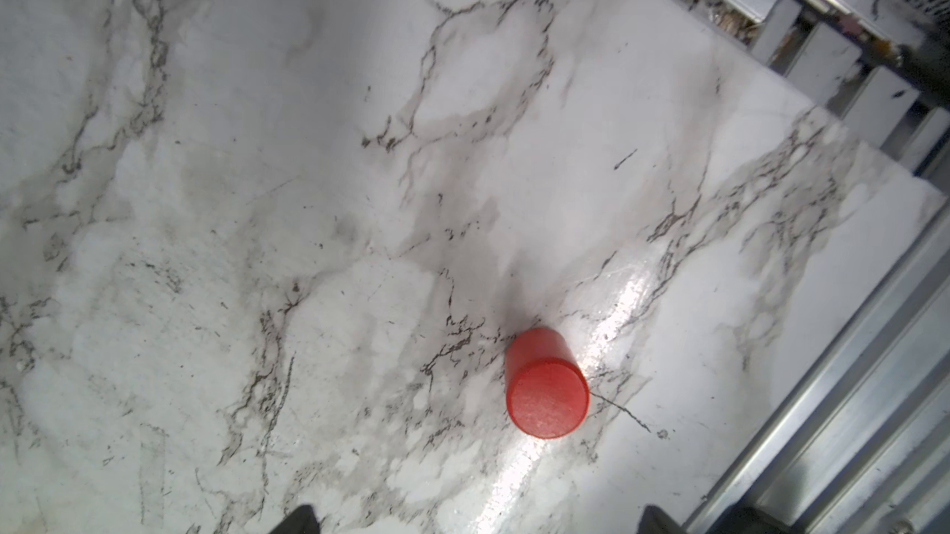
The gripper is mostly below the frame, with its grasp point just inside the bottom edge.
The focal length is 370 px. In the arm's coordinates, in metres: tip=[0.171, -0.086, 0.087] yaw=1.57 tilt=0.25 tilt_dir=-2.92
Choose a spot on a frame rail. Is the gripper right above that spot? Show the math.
Frame rail: pixel (885, 342)
Going straight down, the gripper lands at: (486, 395)
Gap right in the image ≈ 0.168 m
Gap up in the image ≈ 0.026 m
Image right, in the arm's axes = (cos(yaw), sin(yaw)) = (cos(1.57), sin(1.57)) = (0.001, 1.000)
Image up, in the arm's axes = (-sin(yaw), cos(yaw)) = (-1.000, 0.001)
Move = gap right * image right + gap up * image up = 0.168 * (0.001, 1.000) + 0.026 * (-1.000, 0.001) = (-0.026, 0.168) m
Goal = tip + move = (0.171, -0.086) + (-0.026, 0.168) = (0.145, 0.082) m
Distance to move = sqrt((-0.026)^2 + 0.168^2) = 0.170 m
Lined up (within 0.02 m)? 0.170 >= 0.02, so no
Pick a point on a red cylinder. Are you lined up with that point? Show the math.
Red cylinder: pixel (545, 394)
Going straight down, the gripper lands at: (486, 395)
Gap right in the image ≈ 0.023 m
Gap up in the image ≈ 0.016 m
Image right, in the arm's axes = (cos(yaw), sin(yaw)) = (cos(1.57), sin(1.57)) = (0.001, 1.000)
Image up, in the arm's axes = (-sin(yaw), cos(yaw)) = (-1.000, 0.001)
Move = gap right * image right + gap up * image up = 0.023 * (0.001, 1.000) + 0.016 * (-1.000, 0.001) = (-0.016, 0.023) m
Goal = tip + move = (0.171, -0.086) + (-0.016, 0.023) = (0.155, -0.063) m
Distance to move = sqrt((-0.016)^2 + 0.023^2) = 0.028 m
Lined up (within 0.02 m)? 0.028 >= 0.02, so no
